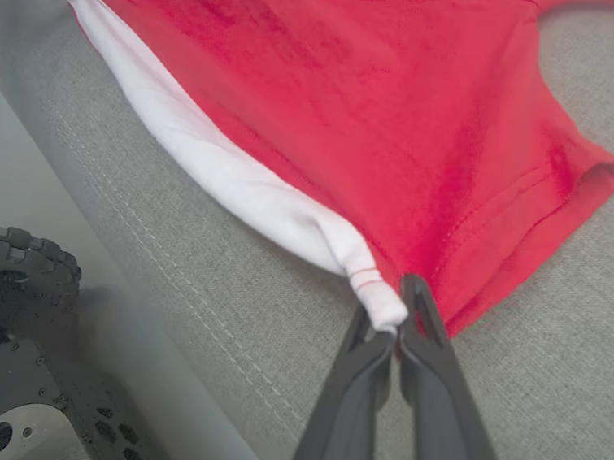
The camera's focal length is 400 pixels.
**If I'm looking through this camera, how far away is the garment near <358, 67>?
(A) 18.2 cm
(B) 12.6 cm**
(A) 18.2 cm

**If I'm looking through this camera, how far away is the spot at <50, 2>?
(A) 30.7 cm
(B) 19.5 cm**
(A) 30.7 cm

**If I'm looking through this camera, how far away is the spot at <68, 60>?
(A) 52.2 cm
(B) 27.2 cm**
(B) 27.2 cm

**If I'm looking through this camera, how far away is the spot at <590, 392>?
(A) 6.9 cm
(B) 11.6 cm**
(B) 11.6 cm

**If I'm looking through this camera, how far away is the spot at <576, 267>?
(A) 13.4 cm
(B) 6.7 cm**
(A) 13.4 cm

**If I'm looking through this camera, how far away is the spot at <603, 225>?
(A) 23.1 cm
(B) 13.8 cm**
(B) 13.8 cm

